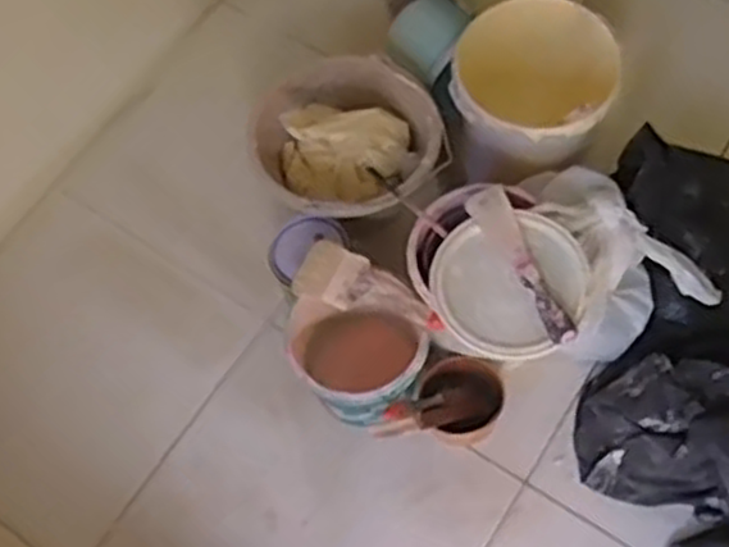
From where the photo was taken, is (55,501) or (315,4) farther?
(315,4)

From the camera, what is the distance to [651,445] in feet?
3.553

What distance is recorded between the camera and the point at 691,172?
1.103 m

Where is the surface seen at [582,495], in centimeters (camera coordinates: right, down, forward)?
(27.8, 28.2, 116.7)

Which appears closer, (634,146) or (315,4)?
(634,146)

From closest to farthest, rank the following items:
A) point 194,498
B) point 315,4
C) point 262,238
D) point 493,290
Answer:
point 493,290, point 194,498, point 262,238, point 315,4

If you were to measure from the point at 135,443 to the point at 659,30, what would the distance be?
0.921 metres

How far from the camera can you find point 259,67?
1.455 metres

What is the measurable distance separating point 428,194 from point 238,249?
274 millimetres

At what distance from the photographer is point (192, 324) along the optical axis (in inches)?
47.44

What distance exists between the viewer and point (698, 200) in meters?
1.094

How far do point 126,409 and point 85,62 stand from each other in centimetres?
55.0

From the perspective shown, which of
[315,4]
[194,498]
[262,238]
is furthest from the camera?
[315,4]

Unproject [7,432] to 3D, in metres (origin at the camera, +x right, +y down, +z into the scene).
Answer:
(-0.449, 0.199, 1.171)

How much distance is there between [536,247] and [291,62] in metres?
0.604

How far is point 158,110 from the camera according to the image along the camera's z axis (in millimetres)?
1413

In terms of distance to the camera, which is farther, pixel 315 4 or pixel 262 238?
pixel 315 4

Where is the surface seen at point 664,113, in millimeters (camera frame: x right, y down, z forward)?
(420, -225, 1281)

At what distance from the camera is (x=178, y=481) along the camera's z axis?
1.135 m

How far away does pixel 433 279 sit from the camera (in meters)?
1.041

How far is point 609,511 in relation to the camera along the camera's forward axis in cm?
116.0

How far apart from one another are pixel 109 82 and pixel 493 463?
793 mm

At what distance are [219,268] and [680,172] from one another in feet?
2.009
